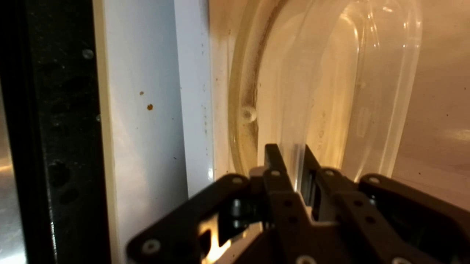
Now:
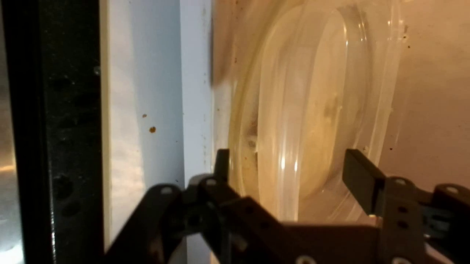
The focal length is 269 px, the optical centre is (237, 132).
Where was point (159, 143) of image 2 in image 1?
[156, 120]
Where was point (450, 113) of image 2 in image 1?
[417, 83]
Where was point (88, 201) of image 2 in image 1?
[85, 188]
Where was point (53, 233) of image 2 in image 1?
[51, 222]
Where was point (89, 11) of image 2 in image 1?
out of view
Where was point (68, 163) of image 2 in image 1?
[63, 149]
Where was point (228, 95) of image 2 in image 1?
[225, 65]
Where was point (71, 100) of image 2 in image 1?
[62, 85]
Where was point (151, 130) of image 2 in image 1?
[148, 108]
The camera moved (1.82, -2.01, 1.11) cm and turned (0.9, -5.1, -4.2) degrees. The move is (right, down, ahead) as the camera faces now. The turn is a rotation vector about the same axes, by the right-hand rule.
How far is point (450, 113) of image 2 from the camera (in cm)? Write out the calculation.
In image 1: (417, 83)
Lens distortion: small
Without the rotation = (417, 83) rotated by (-0.9, 5.1, 4.2) degrees = (457, 99)
Parallax in y = 99 − 113 = -14 px
Pixels from centre = 99 − 132 = -33 px
Depth = (focal length × move down − pixels from centre × move ahead) ÷ parallax = (269 × (-2.01) − (-33) × 1.11) ÷ (-14) = (-540.69 − (-36.63)) ÷ (-14) = -504.06 ÷ (-14) = 36.0 cm
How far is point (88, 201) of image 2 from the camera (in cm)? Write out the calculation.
In image 1: (85, 188)
Lens distortion: small
Without the rotation = (85, 188) rotated by (-0.9, 5.1, 4.2) degrees = (111, 180)
Parallax in x = 111 − 88 = 23 px
Pixels from centre = 111 − 237 = -126 px
Depth = (focal length × move right − pixels from centre × move ahead) ÷ parallax = (269 × 1.82 − (-126) × 1.11) ÷ 23 = (489.58 − (-139.86)) ÷ 23 = 629.44 ÷ 23 = 27.4 cm
